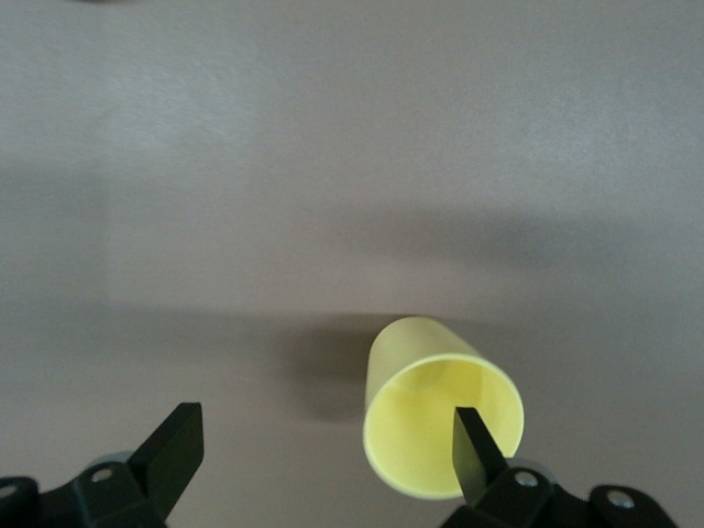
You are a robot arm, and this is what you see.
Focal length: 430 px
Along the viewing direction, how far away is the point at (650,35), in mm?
240 millimeters.
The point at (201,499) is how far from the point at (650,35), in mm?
~406 millimeters
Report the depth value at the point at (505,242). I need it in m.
The point at (505,242) sits about 0.264 meters away.
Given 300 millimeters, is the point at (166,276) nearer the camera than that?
yes
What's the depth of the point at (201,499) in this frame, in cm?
Somewhere near 29.5 centimeters.
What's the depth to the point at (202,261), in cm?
Approximately 25.7 centimeters.
